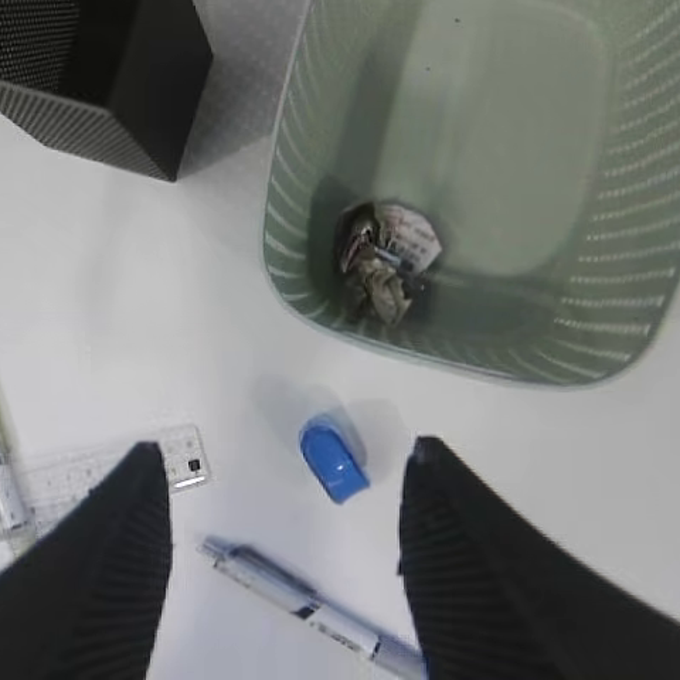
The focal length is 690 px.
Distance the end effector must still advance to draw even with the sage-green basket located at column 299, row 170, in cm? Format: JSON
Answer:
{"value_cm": 21}
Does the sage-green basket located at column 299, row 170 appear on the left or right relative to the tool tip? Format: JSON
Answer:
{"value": "right"}
